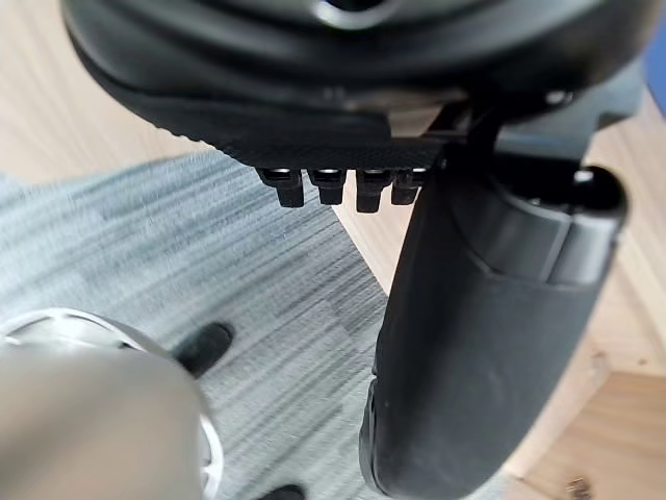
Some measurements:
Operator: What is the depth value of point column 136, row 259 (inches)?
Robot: 21.6 in.
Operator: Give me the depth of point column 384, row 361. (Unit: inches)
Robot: 2.8 in.
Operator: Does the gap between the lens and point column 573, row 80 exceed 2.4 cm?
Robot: Yes.
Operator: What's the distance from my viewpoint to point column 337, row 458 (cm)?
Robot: 60.1 cm.
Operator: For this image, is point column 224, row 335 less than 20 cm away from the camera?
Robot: No.
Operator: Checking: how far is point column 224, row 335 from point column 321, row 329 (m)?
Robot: 0.181 m.
